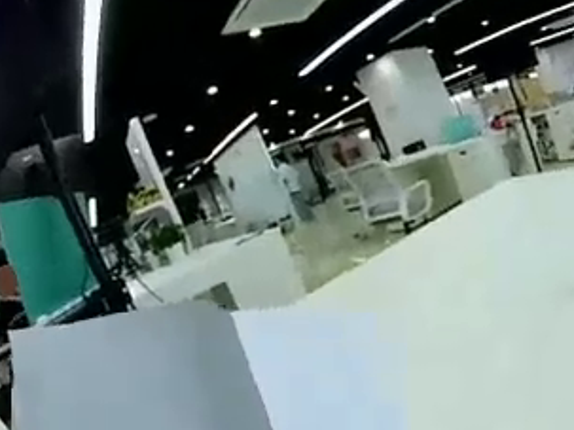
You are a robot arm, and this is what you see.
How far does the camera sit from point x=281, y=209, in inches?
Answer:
101.4 in.
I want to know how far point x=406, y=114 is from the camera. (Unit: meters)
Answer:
5.214 m.
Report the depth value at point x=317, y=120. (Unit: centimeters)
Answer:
531.8 cm.
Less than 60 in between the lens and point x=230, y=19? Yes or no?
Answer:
No.
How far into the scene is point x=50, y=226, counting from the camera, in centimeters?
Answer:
76.9 cm.
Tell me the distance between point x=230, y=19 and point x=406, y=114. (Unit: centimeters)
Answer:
295.8 cm.
